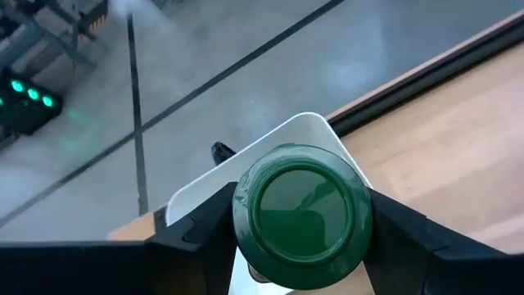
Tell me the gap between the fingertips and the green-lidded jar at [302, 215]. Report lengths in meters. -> Something like 0.029 meters.
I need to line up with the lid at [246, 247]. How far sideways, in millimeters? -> It's 15 millimeters to the left.
